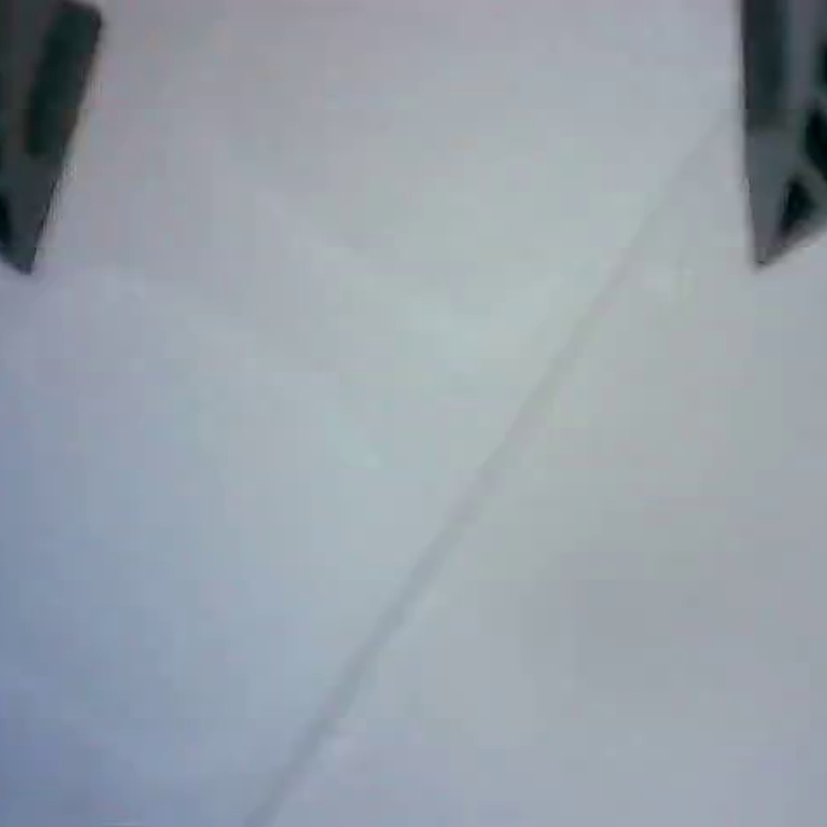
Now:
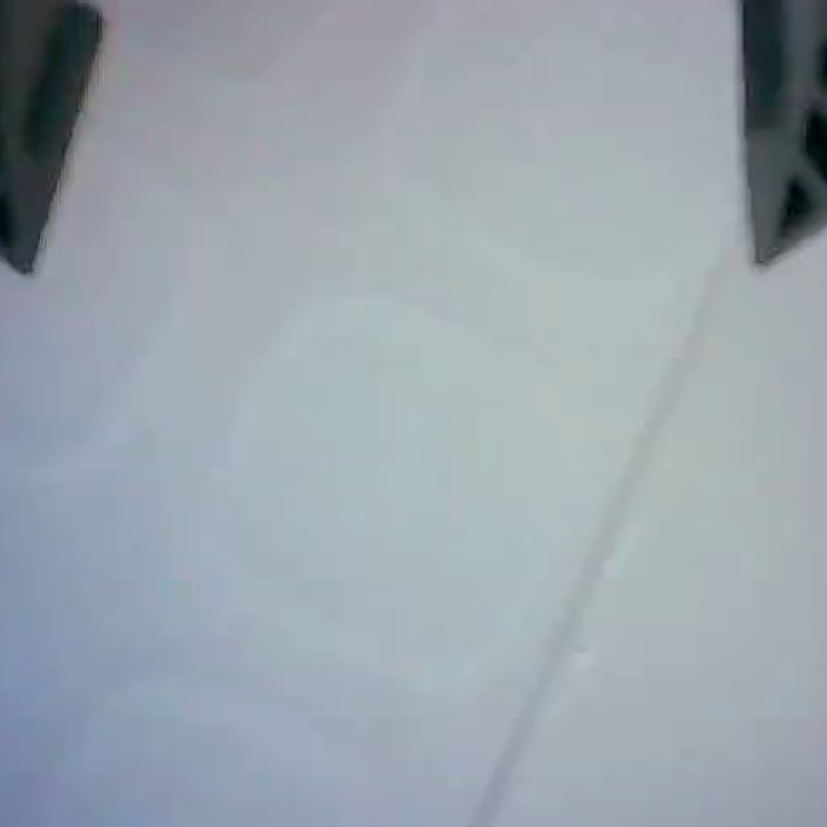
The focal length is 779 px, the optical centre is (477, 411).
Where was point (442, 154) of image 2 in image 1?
[550, 98]
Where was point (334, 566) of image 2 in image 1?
[353, 554]
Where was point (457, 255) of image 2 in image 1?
[553, 207]
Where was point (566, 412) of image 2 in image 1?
[662, 402]
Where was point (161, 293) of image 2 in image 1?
[208, 208]
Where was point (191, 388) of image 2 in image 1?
[220, 318]
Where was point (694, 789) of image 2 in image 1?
out of view
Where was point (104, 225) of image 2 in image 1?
[159, 128]
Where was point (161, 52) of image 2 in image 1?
out of view
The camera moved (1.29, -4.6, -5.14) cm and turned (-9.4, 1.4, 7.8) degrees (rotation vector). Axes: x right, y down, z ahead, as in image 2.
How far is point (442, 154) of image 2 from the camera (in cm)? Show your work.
In image 1: (550, 98)
Lens distortion: small
Corrected for the turn = (550, 98) rotated by (9.4, -1.4, -7.8) degrees = (480, -68)
Parallax in y = -68 - 154 = -222 px
Pixels from centre = -68 - 411 = -479 px
Depth = (focal length * move down - pixels from centre * move ahead) / parallax = (779 * (-4.6) - (-479) * (-5.14)) / (-222) = (-3583.4 - 2462.06) / (-222) = -6045.46 / (-222) = 27.2 cm
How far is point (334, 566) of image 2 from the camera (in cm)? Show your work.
In image 1: (353, 554)
Lens distortion: small
Corrected for the turn = (353, 554) rotated by (9.4, -1.4, -7.8) degrees = (348, 442)
Parallax in y = 442 - 566 = -124 px
Pixels from centre = 442 - 411 = 31 px
Depth = (focal length * move down - pixels from centre * move ahead) / parallax = (779 * (-4.6) - 31 * (-5.14)) / (-124) = (-3583.4 - (-159.34)) / (-124) = -3424.06 / (-124) = 27.6 cm
